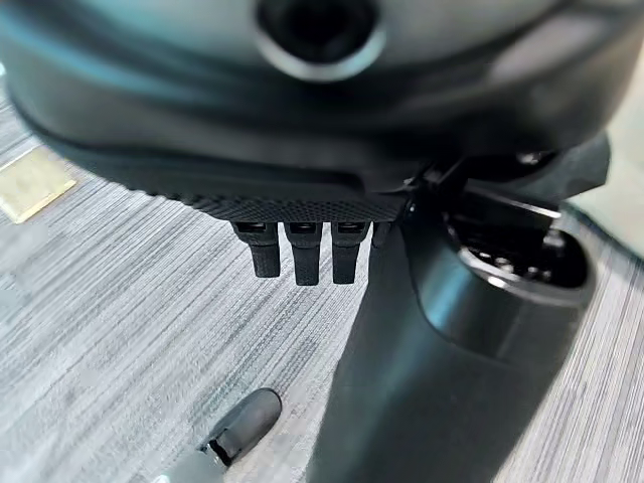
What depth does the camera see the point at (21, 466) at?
Roughly 486 millimetres

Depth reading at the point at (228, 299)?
Roughly 610 millimetres

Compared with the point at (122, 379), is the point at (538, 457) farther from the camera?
Yes

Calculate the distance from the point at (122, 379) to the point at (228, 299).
Roughly 225 millimetres

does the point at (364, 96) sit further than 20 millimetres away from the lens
Yes

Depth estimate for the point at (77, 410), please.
Roughly 522 millimetres

